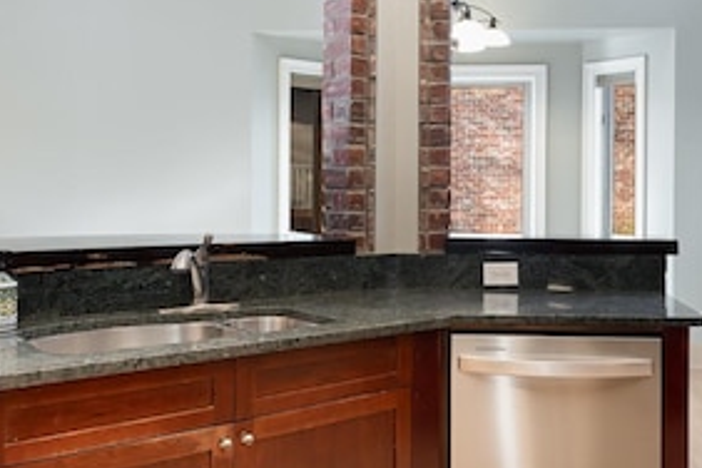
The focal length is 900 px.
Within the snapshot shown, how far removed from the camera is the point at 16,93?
5.68 metres

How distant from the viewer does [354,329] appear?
7.56ft

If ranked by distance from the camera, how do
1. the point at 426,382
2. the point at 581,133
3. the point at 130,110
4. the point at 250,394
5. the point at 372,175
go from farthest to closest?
1. the point at 581,133
2. the point at 130,110
3. the point at 372,175
4. the point at 426,382
5. the point at 250,394

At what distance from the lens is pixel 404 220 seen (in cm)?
324

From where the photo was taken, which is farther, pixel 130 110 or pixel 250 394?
pixel 130 110

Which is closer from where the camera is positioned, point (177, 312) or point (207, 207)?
point (177, 312)

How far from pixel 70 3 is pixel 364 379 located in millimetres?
4126

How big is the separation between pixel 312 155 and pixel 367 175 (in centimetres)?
301

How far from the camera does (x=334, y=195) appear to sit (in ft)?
10.5

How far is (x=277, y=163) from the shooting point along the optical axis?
5.86 meters

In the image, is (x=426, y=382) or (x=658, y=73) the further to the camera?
(x=658, y=73)

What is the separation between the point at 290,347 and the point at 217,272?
2.36 ft

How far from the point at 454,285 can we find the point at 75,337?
1.35 meters

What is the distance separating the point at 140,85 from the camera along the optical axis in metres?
5.64

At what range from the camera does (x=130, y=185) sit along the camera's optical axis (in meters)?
5.65

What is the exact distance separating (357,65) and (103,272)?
3.68 feet

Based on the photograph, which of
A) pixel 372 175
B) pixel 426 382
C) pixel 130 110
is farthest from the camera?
pixel 130 110

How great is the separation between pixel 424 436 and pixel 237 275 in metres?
0.79

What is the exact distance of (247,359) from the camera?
211 cm

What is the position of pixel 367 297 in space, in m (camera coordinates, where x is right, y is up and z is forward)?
(0.06, -0.21, 2.95)

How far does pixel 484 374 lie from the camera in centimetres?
253

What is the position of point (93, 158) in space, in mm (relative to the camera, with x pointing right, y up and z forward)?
(-1549, 460, 5663)

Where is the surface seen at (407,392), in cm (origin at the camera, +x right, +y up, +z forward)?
(16, -43, 247)
